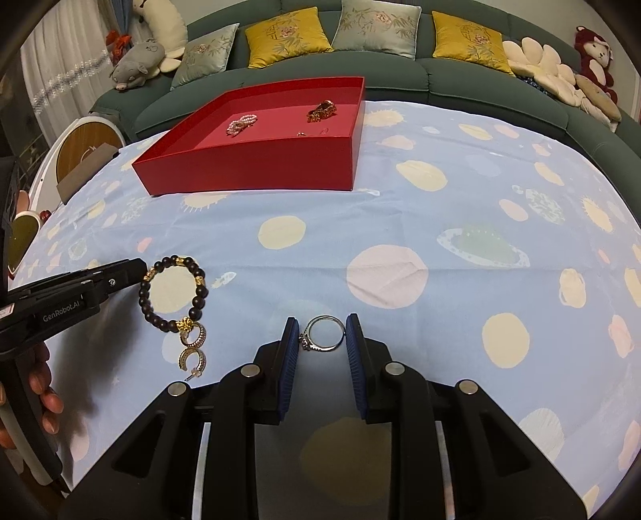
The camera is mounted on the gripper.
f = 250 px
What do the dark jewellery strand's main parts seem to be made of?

They seem to be round, shiny black beads.

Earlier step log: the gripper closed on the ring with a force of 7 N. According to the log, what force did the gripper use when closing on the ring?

It used a force of 7 N.

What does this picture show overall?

A black two-jawed gripper reaches over a table with a light blue patterned cover, where jewellery and a red box sit in front of a green sofa.

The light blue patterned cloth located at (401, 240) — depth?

0.156 metres

